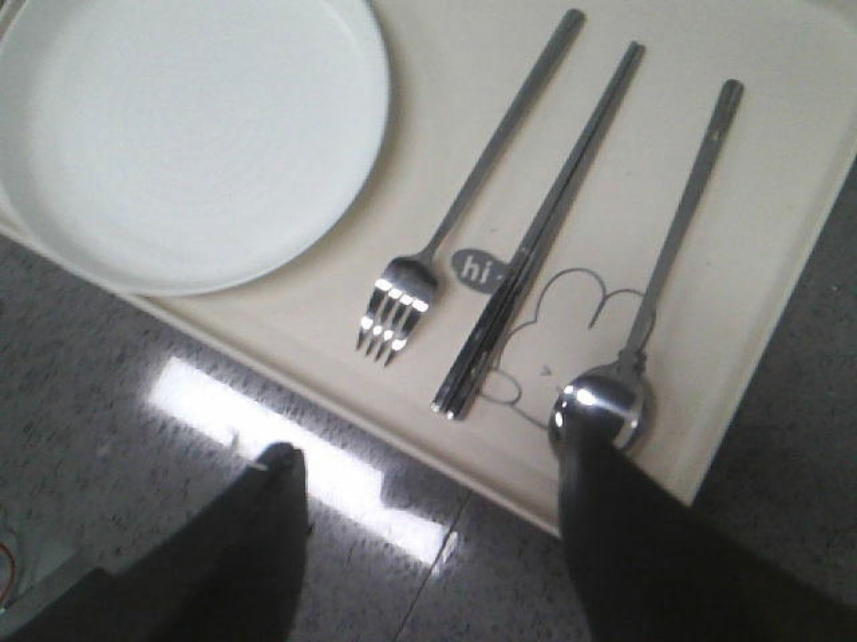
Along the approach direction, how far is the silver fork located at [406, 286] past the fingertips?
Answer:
Approximately 6.4 in.
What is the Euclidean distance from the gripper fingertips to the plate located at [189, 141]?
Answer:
Approximately 9.7 in.
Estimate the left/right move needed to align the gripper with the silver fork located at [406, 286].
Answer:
Left 0.5 in.
